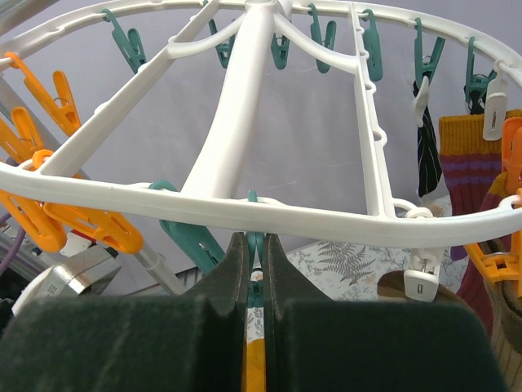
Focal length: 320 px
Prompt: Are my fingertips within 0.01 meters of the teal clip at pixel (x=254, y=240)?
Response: no

